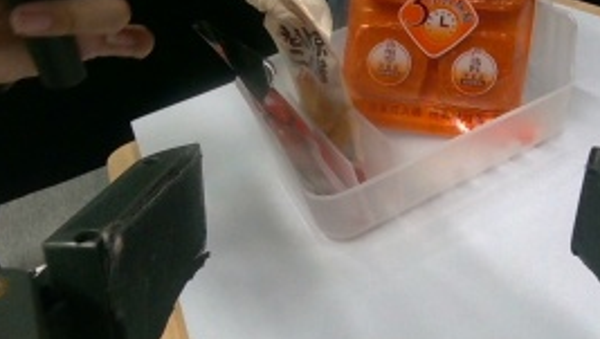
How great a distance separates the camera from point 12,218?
63.69 inches

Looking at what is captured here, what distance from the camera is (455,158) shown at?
1.093 ft

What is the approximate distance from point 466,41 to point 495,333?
0.219m

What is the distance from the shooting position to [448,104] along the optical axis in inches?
15.42

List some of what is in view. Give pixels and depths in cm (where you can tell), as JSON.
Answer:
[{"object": "clear tub", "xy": [450, 162]}, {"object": "pale spouted pouch", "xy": [304, 52], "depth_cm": 31.8}, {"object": "orange pack", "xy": [443, 7], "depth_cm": 36.7}]

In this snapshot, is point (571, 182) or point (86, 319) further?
point (571, 182)

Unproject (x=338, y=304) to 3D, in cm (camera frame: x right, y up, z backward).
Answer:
(2.5, -8.4, -30.8)

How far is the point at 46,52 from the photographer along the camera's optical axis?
0.272 m

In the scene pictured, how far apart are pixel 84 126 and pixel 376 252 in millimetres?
1387

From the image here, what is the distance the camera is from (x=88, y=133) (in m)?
1.530

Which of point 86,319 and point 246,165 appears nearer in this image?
point 86,319

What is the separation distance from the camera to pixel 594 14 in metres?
0.514

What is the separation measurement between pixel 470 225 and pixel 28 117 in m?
1.446

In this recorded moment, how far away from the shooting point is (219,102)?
0.560 metres

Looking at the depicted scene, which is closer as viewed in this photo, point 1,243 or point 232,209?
point 232,209

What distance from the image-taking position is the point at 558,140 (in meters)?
0.369

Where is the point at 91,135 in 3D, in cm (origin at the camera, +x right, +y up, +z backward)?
(-63.0, 10.4, -153.4)

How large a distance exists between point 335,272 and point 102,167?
1.508 m
